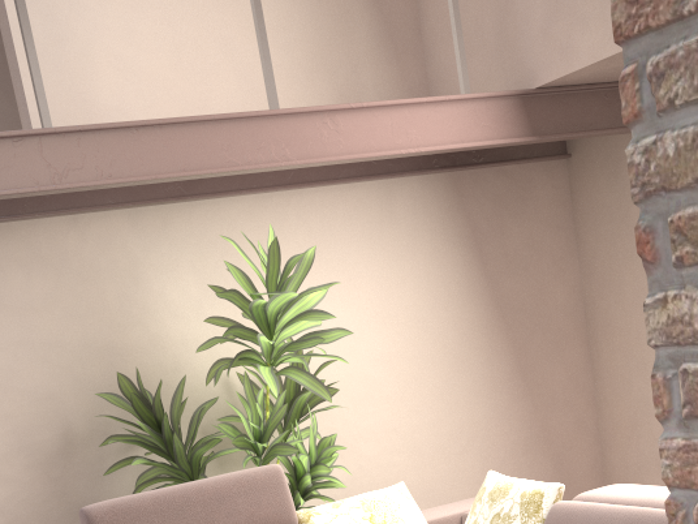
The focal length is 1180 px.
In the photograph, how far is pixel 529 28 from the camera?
5364 millimetres

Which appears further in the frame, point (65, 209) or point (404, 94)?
point (404, 94)

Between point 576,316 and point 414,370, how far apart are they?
101 centimetres

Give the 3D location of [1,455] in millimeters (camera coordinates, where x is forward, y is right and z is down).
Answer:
(4888, -1432, 777)

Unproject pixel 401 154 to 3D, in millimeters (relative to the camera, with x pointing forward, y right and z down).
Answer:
(5041, 214, -409)

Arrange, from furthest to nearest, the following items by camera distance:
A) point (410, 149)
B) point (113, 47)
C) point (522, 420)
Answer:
point (522, 420) → point (113, 47) → point (410, 149)

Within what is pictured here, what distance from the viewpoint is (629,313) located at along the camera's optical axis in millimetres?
5965

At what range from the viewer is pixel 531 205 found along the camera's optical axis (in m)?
6.20

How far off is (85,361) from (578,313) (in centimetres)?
259

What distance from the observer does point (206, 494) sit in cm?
430

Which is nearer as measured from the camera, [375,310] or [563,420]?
[375,310]

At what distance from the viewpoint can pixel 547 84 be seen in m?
5.31

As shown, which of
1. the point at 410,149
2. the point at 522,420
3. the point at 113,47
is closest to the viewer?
the point at 410,149

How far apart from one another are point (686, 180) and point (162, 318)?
164 inches

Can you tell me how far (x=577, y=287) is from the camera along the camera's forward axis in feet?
20.6

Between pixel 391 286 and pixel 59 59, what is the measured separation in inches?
67.7

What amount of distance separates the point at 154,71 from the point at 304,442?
5.58 ft

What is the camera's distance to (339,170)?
225 inches

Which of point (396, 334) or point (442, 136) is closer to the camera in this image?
point (442, 136)

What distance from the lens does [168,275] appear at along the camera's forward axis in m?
5.31

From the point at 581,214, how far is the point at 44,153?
113 inches

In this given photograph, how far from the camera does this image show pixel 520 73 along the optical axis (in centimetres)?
545

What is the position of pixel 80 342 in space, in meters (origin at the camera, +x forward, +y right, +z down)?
(5.10, -1.13, 0.33)
